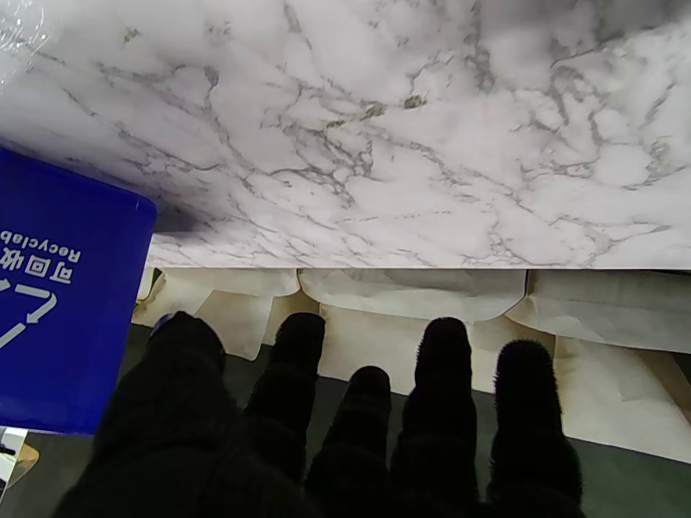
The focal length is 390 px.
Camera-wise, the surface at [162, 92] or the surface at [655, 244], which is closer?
surface at [162, 92]

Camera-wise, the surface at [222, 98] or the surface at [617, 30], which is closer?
surface at [617, 30]

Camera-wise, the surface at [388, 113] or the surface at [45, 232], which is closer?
surface at [388, 113]

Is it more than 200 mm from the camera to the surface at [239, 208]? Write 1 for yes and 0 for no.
1

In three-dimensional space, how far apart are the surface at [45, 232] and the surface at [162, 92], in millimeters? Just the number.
218

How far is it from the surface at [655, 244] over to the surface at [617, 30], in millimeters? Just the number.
238

